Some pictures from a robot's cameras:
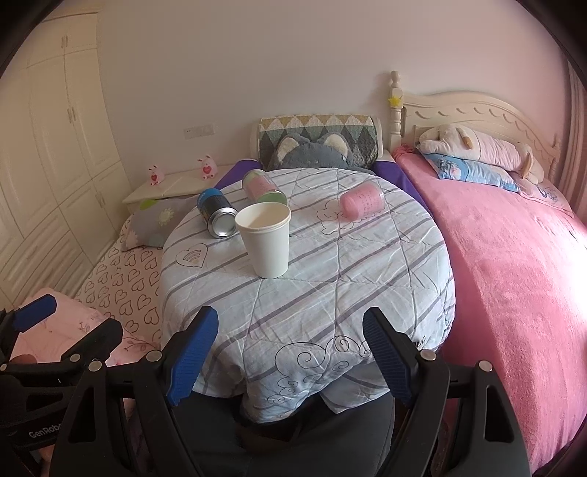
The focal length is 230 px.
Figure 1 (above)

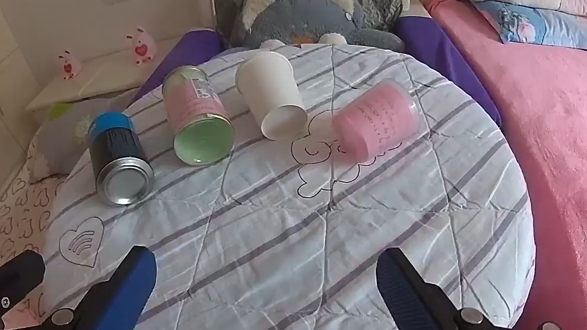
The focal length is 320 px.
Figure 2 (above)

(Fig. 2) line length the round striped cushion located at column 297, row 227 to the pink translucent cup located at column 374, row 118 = 4.8 inches
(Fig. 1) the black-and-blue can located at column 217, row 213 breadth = 2.2 inches
